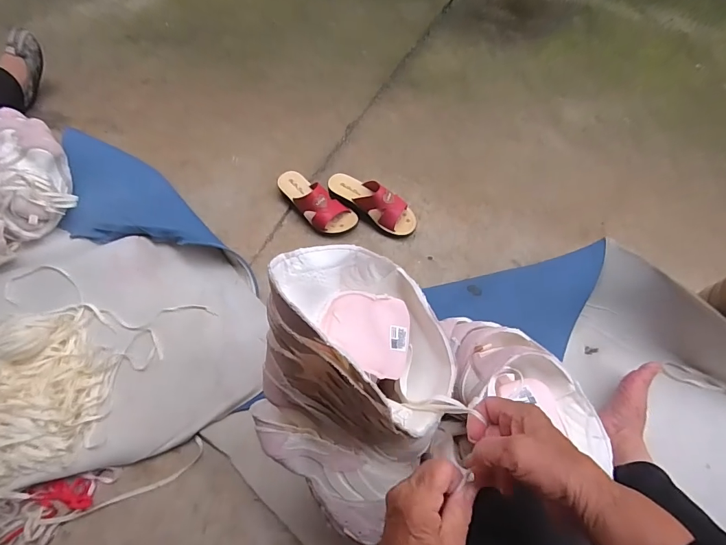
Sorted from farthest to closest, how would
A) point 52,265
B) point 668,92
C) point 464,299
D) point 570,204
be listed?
1. point 668,92
2. point 570,204
3. point 52,265
4. point 464,299

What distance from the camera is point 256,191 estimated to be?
0.996 m

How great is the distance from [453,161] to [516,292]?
1.287 feet

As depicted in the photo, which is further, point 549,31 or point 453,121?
point 549,31

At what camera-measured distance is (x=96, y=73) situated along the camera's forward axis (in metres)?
1.220

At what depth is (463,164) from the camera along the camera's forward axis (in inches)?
39.50

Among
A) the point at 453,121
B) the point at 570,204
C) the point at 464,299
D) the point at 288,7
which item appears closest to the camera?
the point at 464,299

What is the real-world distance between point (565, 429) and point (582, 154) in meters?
0.787

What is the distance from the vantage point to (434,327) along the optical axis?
0.433m

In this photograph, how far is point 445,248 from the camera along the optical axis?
2.992 feet

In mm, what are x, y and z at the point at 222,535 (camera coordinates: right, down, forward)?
(-235, 441, 679)

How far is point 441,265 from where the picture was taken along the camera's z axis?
0.896 meters

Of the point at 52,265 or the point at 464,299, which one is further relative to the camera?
the point at 52,265

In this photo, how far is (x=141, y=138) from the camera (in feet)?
3.724

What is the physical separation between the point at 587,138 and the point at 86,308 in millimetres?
1256

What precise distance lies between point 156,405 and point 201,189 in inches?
20.63

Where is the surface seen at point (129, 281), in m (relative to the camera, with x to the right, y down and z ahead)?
(-0.501, 0.018, 0.869)

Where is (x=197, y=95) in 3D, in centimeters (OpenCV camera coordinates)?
(-49.8, -53.1, 121.8)

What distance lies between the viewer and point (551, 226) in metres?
0.942

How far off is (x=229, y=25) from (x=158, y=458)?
1.280 meters

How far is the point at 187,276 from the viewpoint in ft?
2.885

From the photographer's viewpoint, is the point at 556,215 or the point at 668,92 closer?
the point at 556,215

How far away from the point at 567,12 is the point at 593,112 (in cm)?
46.3
